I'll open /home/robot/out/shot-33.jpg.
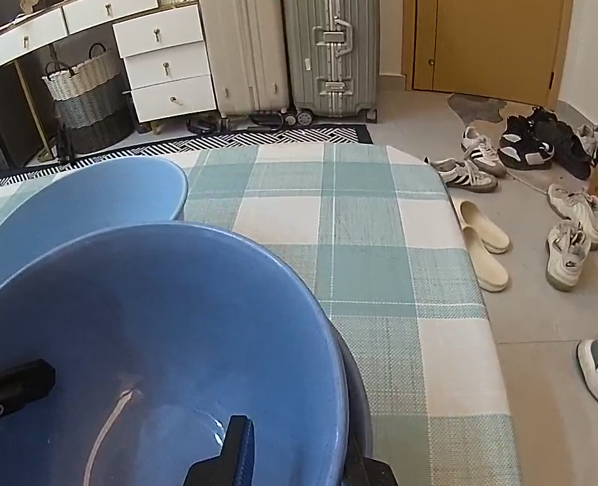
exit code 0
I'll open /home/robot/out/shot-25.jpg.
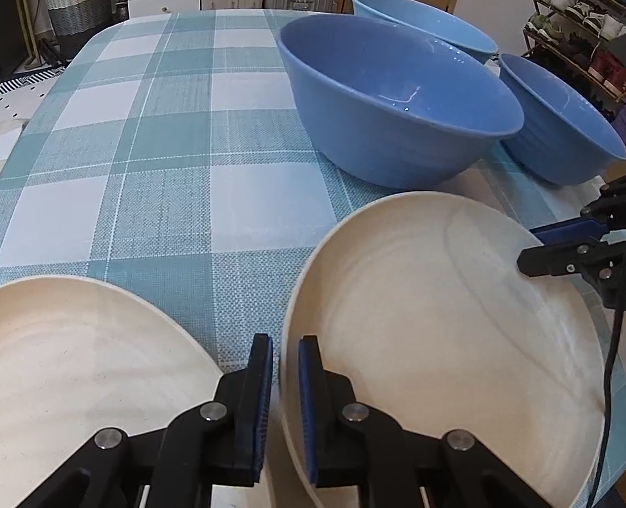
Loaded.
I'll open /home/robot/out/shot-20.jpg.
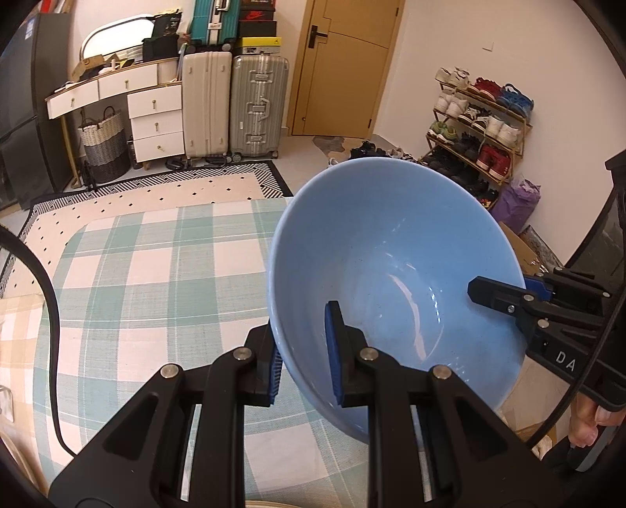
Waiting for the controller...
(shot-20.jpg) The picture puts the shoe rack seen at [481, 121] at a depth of 1.13 m.
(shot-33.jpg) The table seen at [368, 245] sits 0.31 m from the camera.
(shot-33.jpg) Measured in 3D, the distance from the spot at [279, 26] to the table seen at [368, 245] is 1.28 m.
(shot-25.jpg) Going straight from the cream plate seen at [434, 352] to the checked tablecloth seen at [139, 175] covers 0.22 m.
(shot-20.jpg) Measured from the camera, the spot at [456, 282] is 0.16 m away.
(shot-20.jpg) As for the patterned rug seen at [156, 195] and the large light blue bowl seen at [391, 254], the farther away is the patterned rug.
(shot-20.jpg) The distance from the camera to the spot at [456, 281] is 0.17 m.
